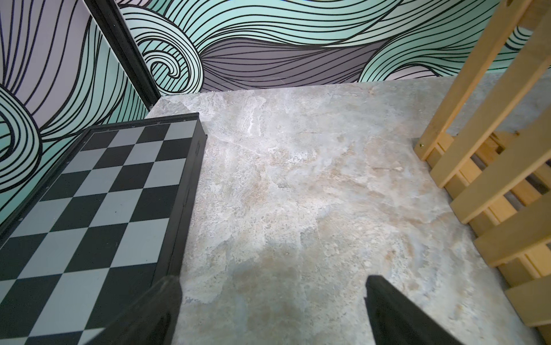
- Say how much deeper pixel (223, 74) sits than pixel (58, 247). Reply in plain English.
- Pixel (223, 74) sits 25 cm further back.
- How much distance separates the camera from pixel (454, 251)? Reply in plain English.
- Approximately 17 cm.
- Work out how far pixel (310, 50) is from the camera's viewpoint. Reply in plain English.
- It's roughly 37 cm from the lens.
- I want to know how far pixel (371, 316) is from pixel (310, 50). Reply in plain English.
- It's about 40 cm.
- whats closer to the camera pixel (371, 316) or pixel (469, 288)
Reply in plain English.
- The nearer one is pixel (371, 316).
